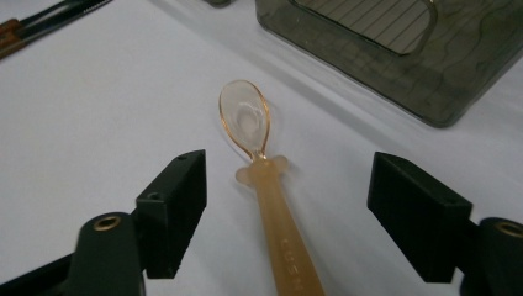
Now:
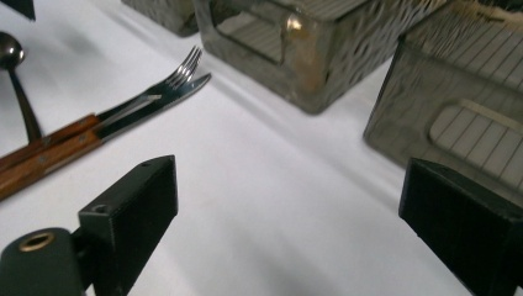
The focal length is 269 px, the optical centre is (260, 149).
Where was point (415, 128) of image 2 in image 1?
out of view
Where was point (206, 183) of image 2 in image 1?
[116, 67]
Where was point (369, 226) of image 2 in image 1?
[250, 87]
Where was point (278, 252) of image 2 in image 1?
[167, 112]
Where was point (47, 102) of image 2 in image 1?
out of view
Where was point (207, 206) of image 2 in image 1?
[114, 84]
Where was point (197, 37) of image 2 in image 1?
out of view
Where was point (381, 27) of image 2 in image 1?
out of view
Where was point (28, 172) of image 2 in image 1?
out of view
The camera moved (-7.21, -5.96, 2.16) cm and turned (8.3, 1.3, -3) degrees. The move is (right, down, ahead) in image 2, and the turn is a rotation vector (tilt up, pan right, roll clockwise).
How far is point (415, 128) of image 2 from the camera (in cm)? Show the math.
Match in image 1: out of view, so can't triangulate
Depth by eye ~ 15.3 cm
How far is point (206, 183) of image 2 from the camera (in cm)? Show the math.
Match in image 1: (116, 67)
Lens distortion: small
Corrected for the turn = (116, 67) rotated by (-8.3, -1.3, 3) degrees = (117, 100)
Shift in x = 117 - 206 = -89 px
Pixels from centre = 117 - 260 = -143 px
Depth = (focal length * move right - pixels from centre * move ahead) / shift = (269 * (-7.21) - (-143) * 2.16) / (-89) = (-1939.49 - (-308.88)) / (-89) = -1630.61 / (-89) = 18.3 cm
